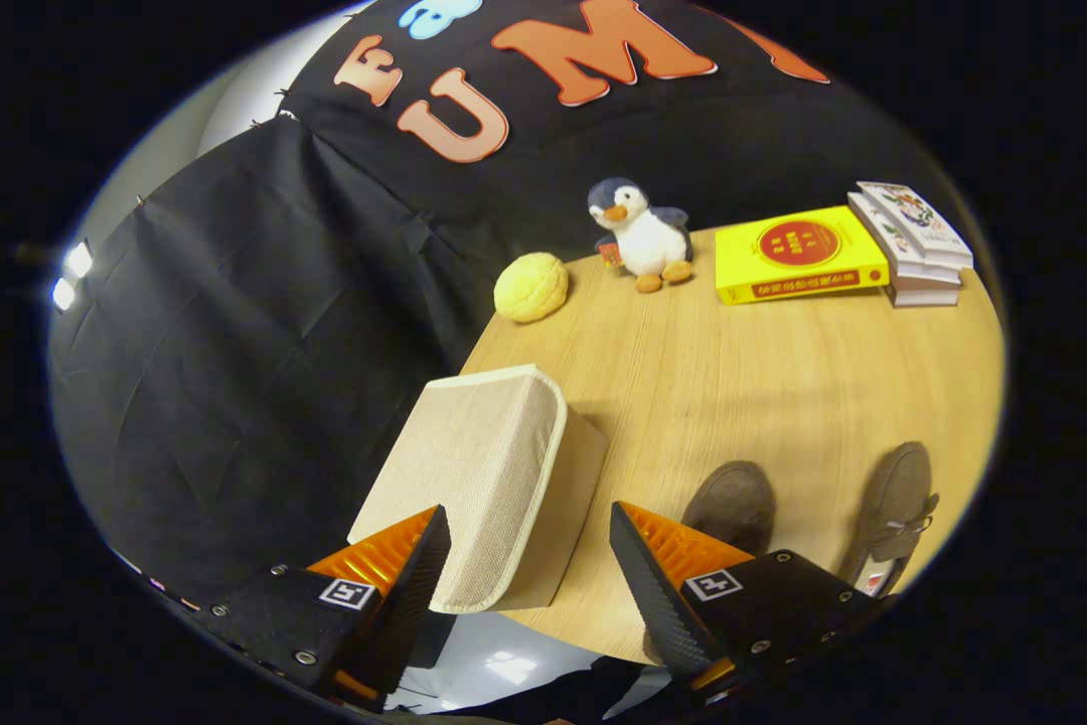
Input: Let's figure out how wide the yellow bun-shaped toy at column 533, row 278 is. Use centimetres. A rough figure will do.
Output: 15 cm.
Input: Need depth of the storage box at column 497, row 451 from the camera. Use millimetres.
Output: 261 mm.
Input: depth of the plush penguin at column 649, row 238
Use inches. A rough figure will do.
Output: 19 in.
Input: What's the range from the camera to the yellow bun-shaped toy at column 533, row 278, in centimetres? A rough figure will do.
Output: 62 cm.
